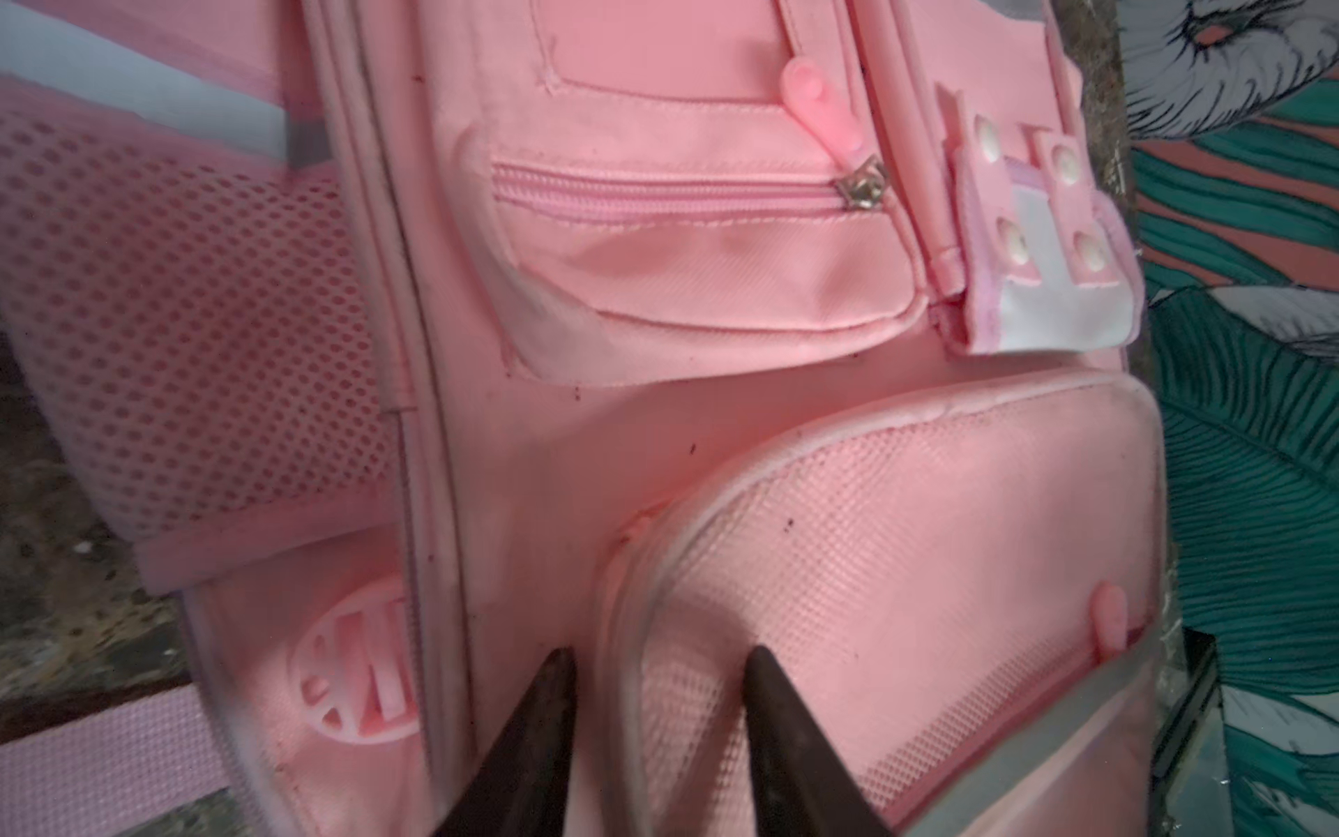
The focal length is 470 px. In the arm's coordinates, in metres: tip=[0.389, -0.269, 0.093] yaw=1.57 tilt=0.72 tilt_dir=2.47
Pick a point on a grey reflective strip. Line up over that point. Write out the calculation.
Grey reflective strip: at (234, 123)
Going straight down, the gripper lands at: (652, 675)
Offset right in the image: about -0.083 m
Offset up in the image: about 0.116 m
Image right, in the arm's axes = (cos(yaw), sin(yaw)) = (cos(1.57), sin(1.57)) = (0.001, 1.000)
Image up, in the arm's axes = (-sin(yaw), cos(yaw)) = (-1.000, 0.001)
Move = offset right * image right + offset up * image up = -0.083 * (0.001, 1.000) + 0.116 * (-1.000, 0.001) = (-0.116, -0.083) m
Target = tip + move = (0.389, -0.269) + (-0.116, -0.083) = (0.273, -0.352) m
Distance to move = sqrt((-0.116)^2 + (-0.083)^2) = 0.143 m
Lined up already (within 0.02 m)? 0.143 >= 0.02, so no
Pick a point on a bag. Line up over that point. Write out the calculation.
Bag: at (625, 350)
Going straight down, the gripper lands at: (652, 675)
Offset right in the image: about -0.009 m
Offset up in the image: about 0.060 m
Image right, in the arm's axes = (cos(yaw), sin(yaw)) = (cos(1.57), sin(1.57)) = (0.001, 1.000)
Image up, in the arm's axes = (-sin(yaw), cos(yaw)) = (-1.000, 0.001)
Move = offset right * image right + offset up * image up = -0.009 * (0.001, 1.000) + 0.060 * (-1.000, 0.001) = (-0.060, -0.009) m
Target = tip + move = (0.389, -0.269) + (-0.060, -0.009) = (0.329, -0.278) m
Distance to move = sqrt((-0.060)^2 + (-0.009)^2) = 0.061 m
Lined up already (within 0.02 m)? 0.061 >= 0.02, so no
